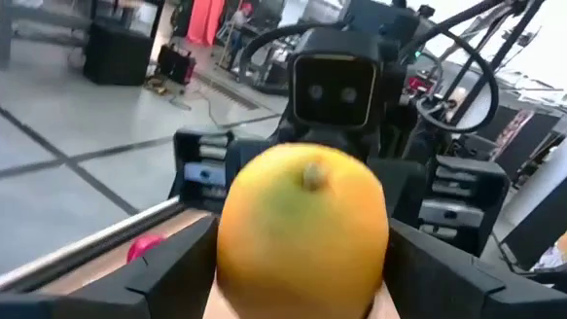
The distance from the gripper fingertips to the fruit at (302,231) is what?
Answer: 2.9 centimetres
